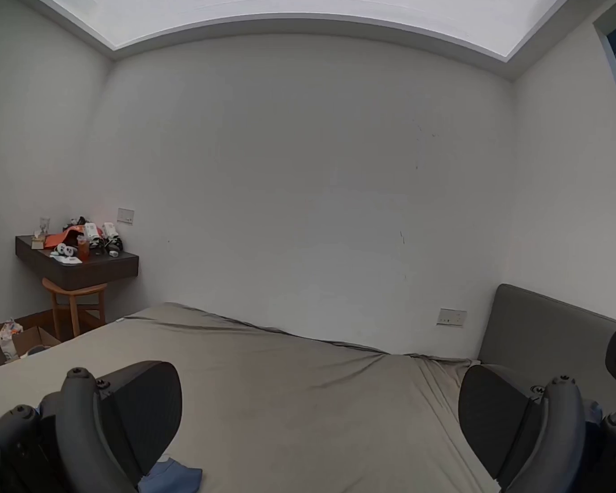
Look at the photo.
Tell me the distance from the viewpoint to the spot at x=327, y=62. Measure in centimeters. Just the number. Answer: 128.3
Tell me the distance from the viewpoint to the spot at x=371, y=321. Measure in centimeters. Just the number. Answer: 133.9
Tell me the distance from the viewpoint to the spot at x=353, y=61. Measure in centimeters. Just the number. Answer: 126.4
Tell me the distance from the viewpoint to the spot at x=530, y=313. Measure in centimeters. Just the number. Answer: 86.4
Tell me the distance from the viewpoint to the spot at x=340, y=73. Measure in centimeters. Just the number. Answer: 127.9
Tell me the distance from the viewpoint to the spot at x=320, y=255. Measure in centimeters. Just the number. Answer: 135.3
